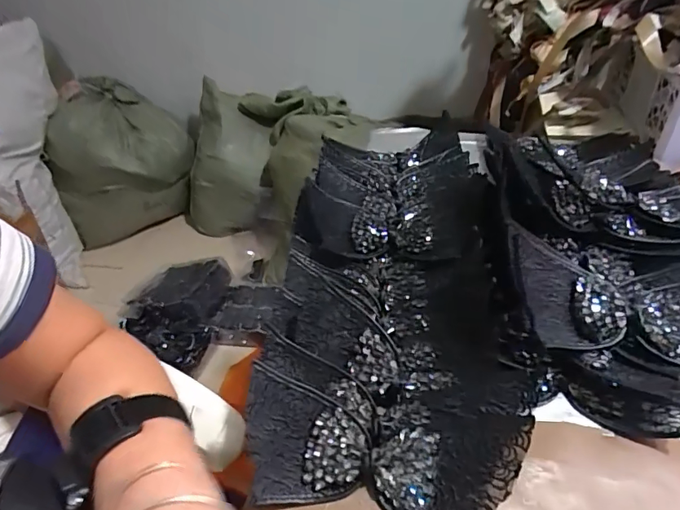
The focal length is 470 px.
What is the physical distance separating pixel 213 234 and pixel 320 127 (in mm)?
619

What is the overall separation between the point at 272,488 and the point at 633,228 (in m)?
0.391

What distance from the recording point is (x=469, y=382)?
37.0 cm

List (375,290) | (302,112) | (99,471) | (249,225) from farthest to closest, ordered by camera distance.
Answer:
(249,225), (302,112), (375,290), (99,471)

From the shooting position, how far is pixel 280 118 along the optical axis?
1.523m

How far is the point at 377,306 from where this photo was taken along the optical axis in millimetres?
470

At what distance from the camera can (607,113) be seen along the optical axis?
77.2 centimetres

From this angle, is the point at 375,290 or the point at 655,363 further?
the point at 375,290

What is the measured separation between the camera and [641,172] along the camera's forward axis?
586 mm

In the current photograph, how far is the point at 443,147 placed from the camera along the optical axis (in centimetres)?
68.8

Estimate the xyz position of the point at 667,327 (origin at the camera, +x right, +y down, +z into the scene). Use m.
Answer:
(0.274, 0.060, 0.394)

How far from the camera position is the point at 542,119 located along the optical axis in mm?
824

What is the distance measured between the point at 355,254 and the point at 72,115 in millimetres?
1395

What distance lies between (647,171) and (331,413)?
502mm

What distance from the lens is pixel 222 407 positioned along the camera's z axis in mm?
461

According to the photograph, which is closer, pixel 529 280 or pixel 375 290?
pixel 529 280

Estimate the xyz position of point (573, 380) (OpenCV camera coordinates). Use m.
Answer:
(0.197, 0.106, 0.397)

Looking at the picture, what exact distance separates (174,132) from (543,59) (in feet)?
4.091

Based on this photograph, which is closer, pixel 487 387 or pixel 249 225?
pixel 487 387

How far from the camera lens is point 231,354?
1.321m

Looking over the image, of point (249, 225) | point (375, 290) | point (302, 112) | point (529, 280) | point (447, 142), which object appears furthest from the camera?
point (249, 225)

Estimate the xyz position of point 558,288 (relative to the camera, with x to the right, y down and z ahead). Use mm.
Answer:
(190, 29, 411)

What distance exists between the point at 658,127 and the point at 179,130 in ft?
4.853
